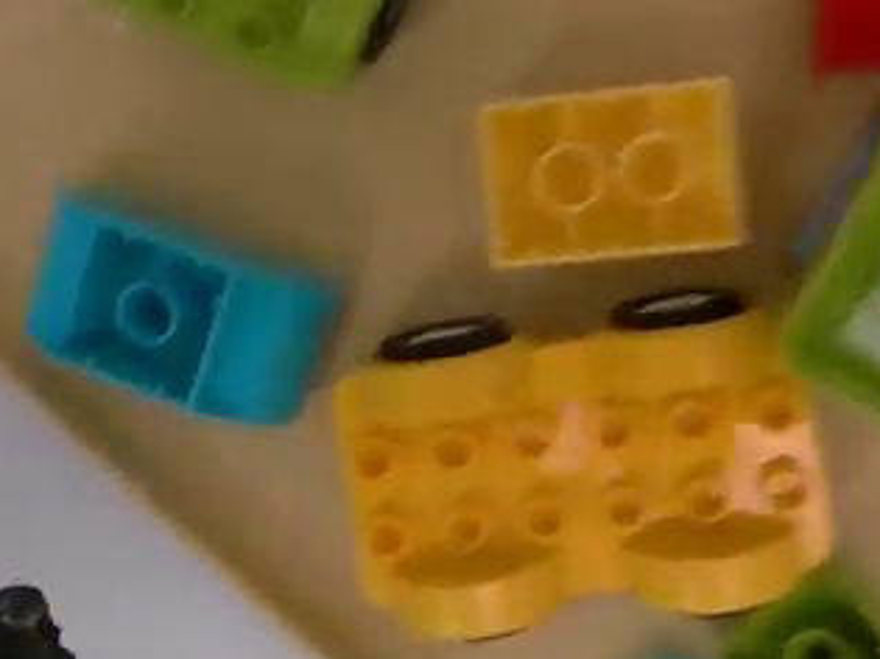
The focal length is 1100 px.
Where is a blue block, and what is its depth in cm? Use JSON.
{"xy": [210, 330], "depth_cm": 22.4}
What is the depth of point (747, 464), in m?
0.217
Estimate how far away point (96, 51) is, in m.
0.241
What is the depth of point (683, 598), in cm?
21.1
